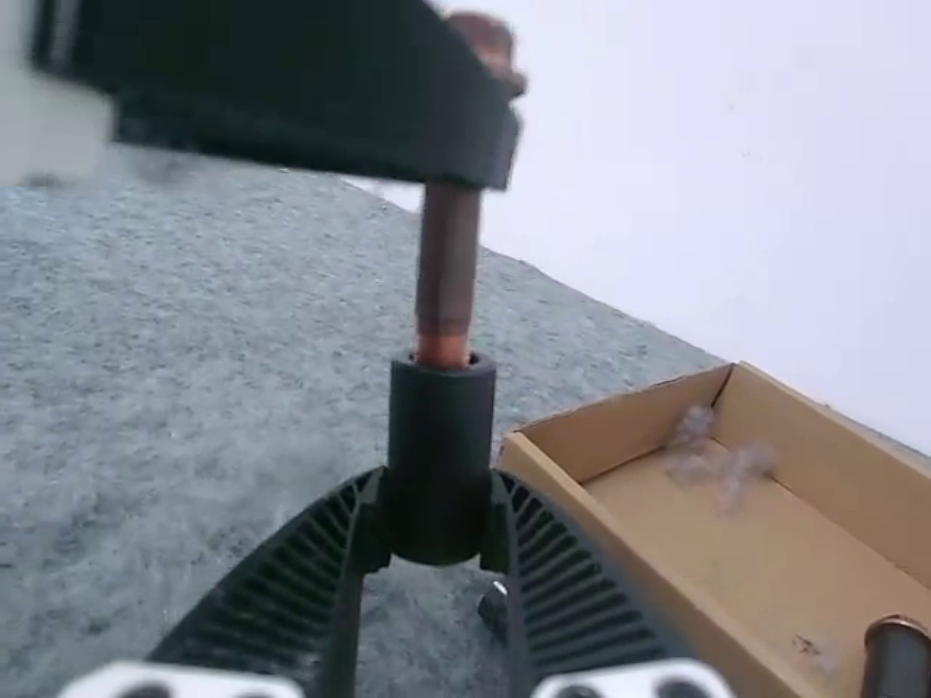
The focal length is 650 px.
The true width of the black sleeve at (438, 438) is two centimetres.
